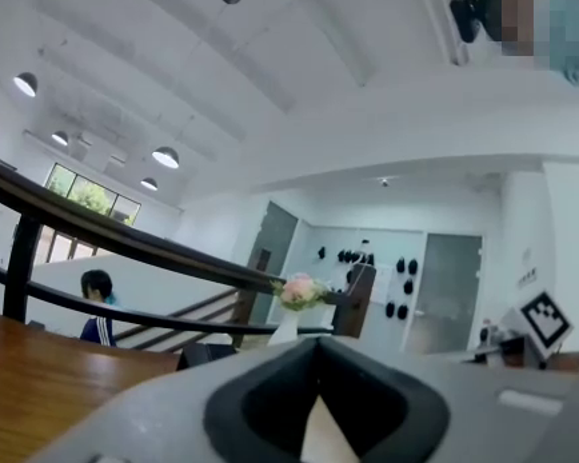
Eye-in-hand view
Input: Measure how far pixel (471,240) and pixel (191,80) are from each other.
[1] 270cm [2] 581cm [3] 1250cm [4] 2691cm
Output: 2
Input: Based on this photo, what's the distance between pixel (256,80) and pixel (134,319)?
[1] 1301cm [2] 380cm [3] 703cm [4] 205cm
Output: 2
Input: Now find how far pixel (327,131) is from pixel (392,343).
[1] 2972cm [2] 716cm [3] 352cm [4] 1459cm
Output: 3
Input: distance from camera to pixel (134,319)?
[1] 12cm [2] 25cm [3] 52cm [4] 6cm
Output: 3
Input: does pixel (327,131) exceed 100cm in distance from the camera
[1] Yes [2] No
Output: 1
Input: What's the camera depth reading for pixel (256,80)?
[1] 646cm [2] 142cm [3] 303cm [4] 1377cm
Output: 3
